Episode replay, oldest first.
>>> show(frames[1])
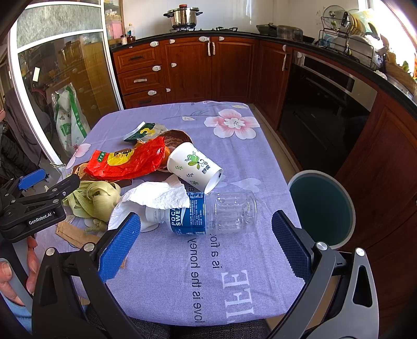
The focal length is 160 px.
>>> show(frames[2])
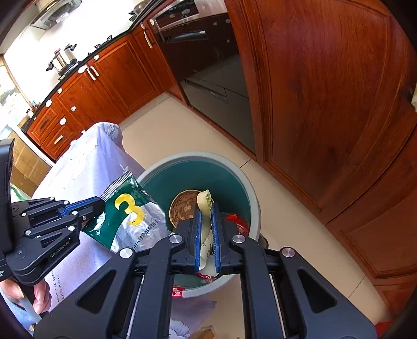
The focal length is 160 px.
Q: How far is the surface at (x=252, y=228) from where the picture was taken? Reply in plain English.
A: Estimated at 175 millimetres.
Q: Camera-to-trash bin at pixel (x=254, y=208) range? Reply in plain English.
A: Depth: 188 millimetres.
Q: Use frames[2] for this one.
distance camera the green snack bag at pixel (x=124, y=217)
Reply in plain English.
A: Close to 180 millimetres.
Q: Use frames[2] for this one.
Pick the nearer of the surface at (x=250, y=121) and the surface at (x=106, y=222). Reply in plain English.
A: That would be the surface at (x=106, y=222).
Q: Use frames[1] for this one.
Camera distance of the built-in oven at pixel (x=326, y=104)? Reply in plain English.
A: 537 millimetres, roughly.
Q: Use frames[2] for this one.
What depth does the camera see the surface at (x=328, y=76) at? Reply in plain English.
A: Roughly 158 millimetres from the viewpoint.
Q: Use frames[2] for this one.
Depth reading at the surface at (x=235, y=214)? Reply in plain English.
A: About 333 millimetres.
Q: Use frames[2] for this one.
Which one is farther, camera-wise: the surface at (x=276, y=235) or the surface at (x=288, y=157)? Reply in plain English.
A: Farther: the surface at (x=276, y=235)
